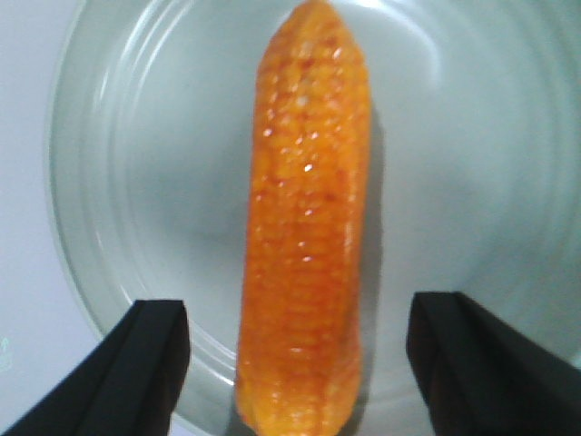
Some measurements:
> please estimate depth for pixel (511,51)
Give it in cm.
Around 14.4 centimetres.
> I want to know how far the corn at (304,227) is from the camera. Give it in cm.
Roughly 13.2 centimetres from the viewpoint.
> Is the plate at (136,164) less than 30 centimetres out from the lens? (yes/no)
Yes.
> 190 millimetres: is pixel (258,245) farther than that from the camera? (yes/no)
No.
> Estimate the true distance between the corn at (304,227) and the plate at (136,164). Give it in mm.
93 millimetres or so.
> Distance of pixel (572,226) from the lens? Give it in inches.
5.3 inches, roughly.
